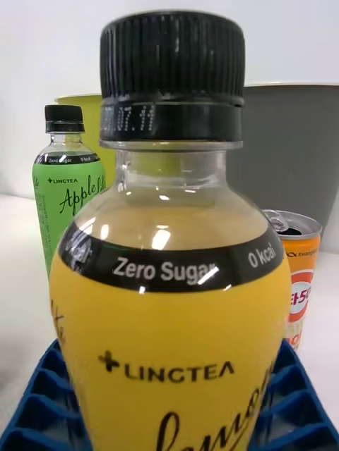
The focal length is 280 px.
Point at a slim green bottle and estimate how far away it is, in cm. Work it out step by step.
Pixel: (66, 174)
Opposite edges: (35, 192), (104, 183)
Apparent size = sqrt((104 - 35)^2 + (192 - 183)^2) = 70 px
Physical size: about 5.9 cm
Depth = focal length * physical size / apparent size = 280 * 5.9 / 70 = 23.6 cm
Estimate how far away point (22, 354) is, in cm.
24.2
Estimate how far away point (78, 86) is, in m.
0.573
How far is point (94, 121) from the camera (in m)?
0.342
